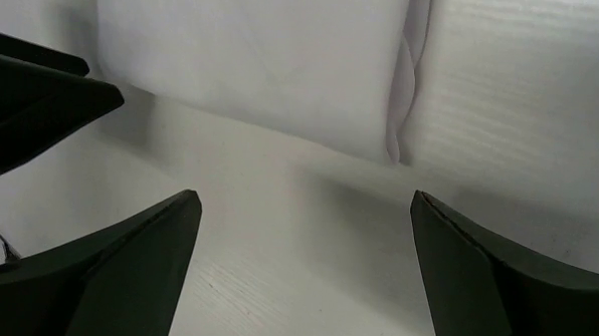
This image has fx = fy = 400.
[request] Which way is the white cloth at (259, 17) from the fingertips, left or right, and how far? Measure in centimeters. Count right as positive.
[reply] -2.6
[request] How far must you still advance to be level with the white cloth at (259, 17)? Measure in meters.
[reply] 0.100
